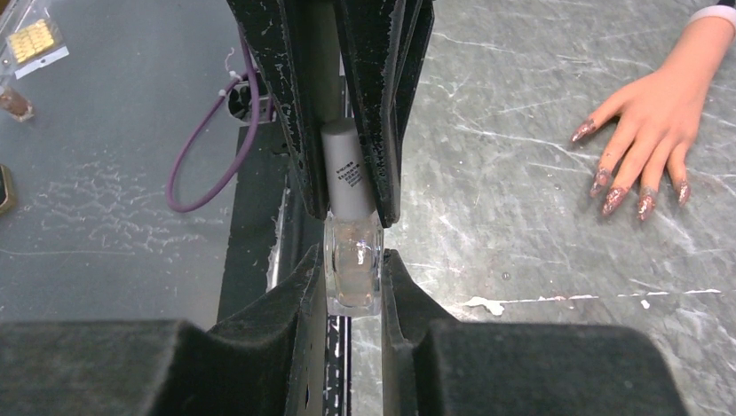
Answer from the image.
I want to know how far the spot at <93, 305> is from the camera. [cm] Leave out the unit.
38.6

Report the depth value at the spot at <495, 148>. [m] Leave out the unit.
0.411

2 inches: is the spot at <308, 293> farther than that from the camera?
yes

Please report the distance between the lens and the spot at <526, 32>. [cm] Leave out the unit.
48.2

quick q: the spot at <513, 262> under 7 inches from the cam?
no

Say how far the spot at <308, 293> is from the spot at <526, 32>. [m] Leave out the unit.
0.504

